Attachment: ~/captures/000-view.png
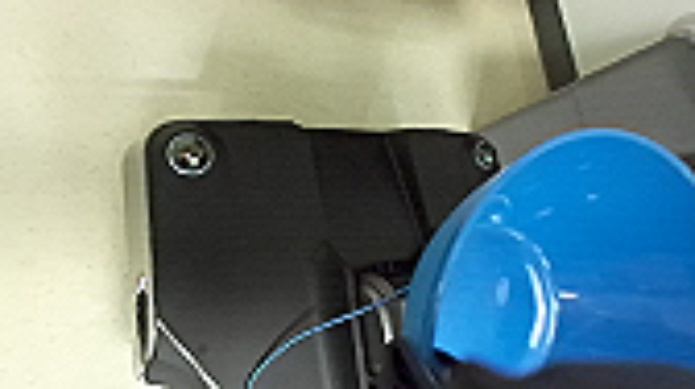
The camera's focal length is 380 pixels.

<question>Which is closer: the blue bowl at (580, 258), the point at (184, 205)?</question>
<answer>blue bowl at (580, 258)</answer>
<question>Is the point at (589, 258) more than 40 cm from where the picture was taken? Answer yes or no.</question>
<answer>No</answer>
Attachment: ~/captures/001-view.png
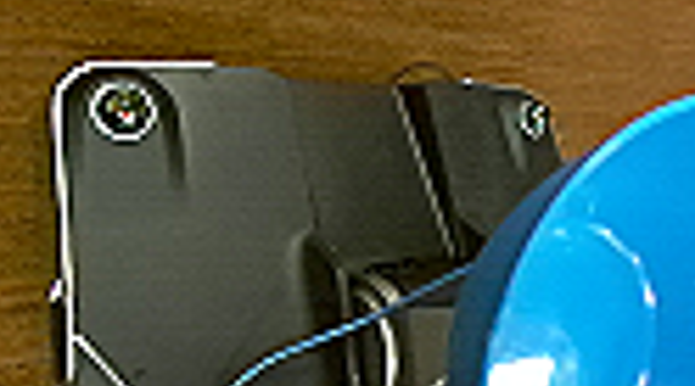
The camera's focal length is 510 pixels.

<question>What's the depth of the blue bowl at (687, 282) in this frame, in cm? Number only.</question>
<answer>18.5</answer>
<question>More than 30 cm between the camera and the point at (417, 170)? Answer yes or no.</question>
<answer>Yes</answer>
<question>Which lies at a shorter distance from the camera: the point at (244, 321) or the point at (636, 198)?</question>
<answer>point at (636, 198)</answer>
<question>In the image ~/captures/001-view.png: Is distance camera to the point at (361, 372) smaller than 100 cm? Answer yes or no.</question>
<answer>Yes</answer>
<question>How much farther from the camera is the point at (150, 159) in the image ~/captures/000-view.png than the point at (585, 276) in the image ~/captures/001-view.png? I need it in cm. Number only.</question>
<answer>27.2</answer>
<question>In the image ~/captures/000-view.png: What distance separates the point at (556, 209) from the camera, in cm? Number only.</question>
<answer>18.1</answer>
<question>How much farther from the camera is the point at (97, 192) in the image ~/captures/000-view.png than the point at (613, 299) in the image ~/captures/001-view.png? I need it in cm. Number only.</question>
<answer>48.4</answer>
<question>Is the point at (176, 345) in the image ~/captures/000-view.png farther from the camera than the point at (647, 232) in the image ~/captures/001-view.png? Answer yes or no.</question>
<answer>Yes</answer>
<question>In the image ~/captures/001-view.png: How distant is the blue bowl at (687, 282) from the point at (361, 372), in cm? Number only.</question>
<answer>31.4</answer>
